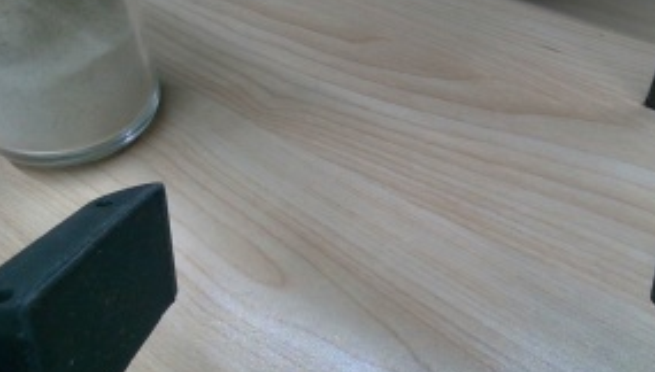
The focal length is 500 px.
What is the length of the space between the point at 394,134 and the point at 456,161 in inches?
0.78

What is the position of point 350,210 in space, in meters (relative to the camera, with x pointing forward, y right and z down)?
(0.124, 0.006, 0.006)

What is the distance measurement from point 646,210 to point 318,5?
139 mm

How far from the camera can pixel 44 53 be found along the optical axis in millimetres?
109

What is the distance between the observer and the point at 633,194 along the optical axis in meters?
0.129

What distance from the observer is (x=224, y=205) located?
124 millimetres

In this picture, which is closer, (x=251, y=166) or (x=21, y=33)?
(x=21, y=33)

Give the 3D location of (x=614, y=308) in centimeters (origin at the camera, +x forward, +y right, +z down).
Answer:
(10.5, 6.3, 2.7)

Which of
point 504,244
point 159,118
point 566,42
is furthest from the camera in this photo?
point 566,42

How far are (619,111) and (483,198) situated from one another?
0.066 m

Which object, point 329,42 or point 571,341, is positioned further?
point 329,42

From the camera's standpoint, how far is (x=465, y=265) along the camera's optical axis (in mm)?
113

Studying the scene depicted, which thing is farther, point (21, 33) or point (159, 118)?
point (159, 118)

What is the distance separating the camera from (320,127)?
0.146m

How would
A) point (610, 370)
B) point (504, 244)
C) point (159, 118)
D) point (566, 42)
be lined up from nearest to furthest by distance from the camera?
point (610, 370) → point (504, 244) → point (159, 118) → point (566, 42)

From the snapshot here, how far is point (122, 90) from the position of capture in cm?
12.6

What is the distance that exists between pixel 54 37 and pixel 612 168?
0.469ft

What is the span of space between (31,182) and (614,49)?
0.197m

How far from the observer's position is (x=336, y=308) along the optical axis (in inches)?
4.14

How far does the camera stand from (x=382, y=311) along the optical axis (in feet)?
0.344

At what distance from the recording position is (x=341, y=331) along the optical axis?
10.2cm

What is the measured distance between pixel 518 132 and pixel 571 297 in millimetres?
57

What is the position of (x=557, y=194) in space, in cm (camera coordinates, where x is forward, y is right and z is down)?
(12.9, 6.1, 0.2)
